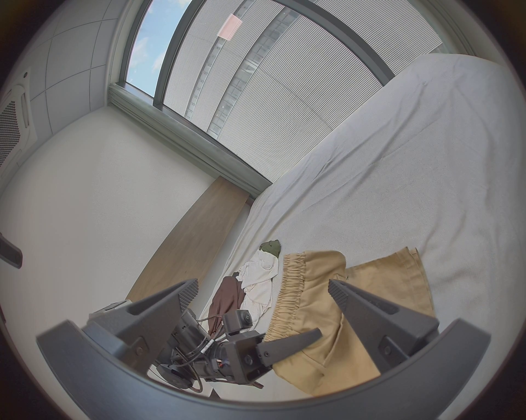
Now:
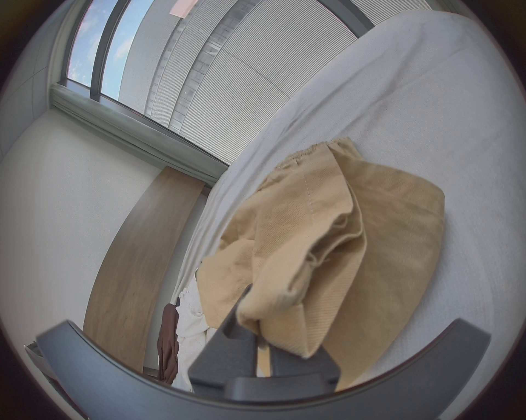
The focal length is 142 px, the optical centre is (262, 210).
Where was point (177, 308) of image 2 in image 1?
[238, 276]
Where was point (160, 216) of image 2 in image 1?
[214, 215]
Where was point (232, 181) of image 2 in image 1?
[281, 195]
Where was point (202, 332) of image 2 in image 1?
[270, 279]
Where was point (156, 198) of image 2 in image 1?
[211, 201]
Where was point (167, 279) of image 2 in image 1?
[215, 265]
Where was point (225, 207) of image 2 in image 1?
[279, 212]
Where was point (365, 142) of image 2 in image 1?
[361, 185]
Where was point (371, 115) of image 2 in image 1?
[367, 172]
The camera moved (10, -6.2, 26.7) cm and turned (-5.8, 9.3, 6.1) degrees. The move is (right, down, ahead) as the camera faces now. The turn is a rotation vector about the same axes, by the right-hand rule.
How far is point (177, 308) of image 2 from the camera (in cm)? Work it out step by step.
In image 1: (238, 276)
Lens distortion: too large to triangulate
Estimated depth ~ 38.3 cm
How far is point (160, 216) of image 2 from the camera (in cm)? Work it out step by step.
In image 1: (214, 215)
Lens distortion: too large to triangulate
Estimated depth ~ 86.1 cm
